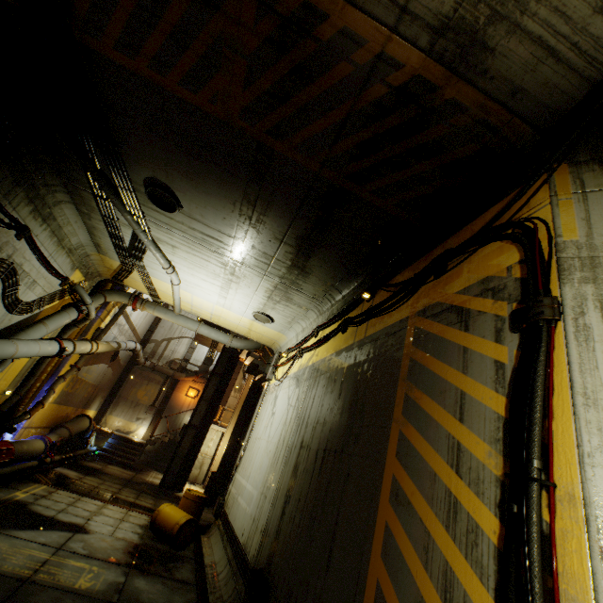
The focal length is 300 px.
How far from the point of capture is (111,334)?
54.6 feet

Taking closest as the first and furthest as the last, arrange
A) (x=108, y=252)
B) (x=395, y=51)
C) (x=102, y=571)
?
(x=395, y=51), (x=102, y=571), (x=108, y=252)

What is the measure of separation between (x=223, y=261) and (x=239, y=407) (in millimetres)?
15626

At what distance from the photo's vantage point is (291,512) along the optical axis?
5.47 m

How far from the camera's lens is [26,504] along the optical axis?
7762 mm

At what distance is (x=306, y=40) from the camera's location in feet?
11.7

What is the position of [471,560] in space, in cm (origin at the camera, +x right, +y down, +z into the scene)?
(129, 196, 229)

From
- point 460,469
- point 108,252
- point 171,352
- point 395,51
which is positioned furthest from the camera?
point 171,352

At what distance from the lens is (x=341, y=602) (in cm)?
335

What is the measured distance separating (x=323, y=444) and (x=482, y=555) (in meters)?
3.43

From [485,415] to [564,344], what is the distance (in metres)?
0.87

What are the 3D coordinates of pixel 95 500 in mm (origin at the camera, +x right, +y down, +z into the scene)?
(-6711, 6496, 9828)

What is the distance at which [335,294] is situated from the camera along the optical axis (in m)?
8.13

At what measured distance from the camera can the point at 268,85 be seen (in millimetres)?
4133

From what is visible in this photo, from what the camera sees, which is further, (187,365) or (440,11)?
(187,365)

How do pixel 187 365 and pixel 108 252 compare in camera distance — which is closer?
pixel 108 252

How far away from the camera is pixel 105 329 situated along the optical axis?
14.6 m

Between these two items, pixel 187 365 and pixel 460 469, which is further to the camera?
pixel 187 365

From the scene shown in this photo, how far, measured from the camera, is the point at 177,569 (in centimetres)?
719

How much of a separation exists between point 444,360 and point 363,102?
135 inches

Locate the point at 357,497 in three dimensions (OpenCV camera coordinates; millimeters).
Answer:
(723, 2534, 3889)

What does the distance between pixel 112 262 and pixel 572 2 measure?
1271cm

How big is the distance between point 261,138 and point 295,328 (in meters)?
7.18
